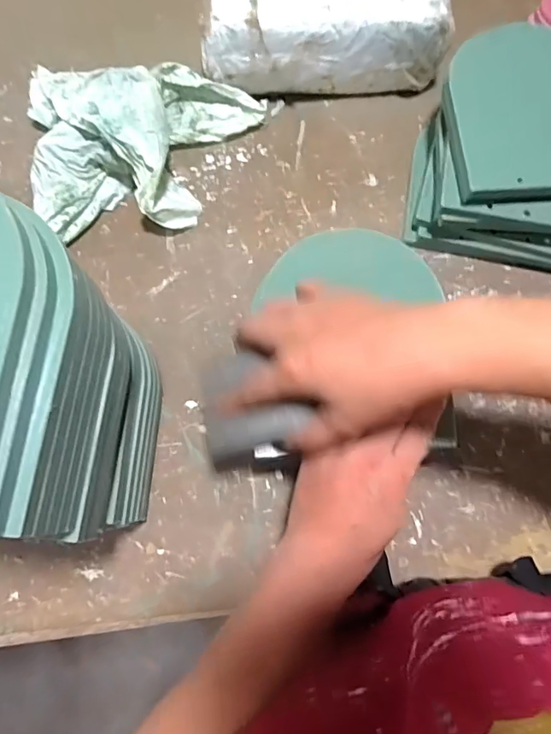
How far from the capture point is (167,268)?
478 mm

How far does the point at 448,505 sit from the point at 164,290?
1.077 feet

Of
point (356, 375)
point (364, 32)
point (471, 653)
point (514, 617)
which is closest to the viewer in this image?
point (471, 653)

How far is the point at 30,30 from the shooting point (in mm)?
559

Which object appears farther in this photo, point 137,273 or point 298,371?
point 137,273

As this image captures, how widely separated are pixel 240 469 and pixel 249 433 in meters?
0.11

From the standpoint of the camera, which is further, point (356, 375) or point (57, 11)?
point (57, 11)

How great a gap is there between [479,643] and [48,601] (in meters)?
0.35

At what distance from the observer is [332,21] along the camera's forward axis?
0.44 m

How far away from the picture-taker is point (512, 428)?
17.12 inches

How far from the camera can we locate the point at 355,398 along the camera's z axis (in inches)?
10.71

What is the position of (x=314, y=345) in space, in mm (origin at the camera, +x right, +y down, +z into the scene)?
(22, -13, 274)

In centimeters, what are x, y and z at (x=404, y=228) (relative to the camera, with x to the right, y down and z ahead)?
(13.2, -14.3, 49.0)

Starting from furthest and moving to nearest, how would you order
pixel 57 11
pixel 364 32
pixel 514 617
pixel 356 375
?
pixel 57 11, pixel 364 32, pixel 356 375, pixel 514 617

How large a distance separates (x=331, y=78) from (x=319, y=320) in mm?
347

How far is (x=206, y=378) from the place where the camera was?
350 millimetres

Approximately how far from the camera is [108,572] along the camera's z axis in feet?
1.34

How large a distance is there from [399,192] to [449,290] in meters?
0.12

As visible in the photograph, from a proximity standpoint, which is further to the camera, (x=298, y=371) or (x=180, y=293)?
(x=180, y=293)

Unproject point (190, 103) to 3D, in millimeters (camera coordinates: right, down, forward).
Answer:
(-90, -280, 503)

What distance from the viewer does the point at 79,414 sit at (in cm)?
26.6

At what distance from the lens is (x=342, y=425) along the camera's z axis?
0.913 feet

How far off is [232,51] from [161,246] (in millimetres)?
199
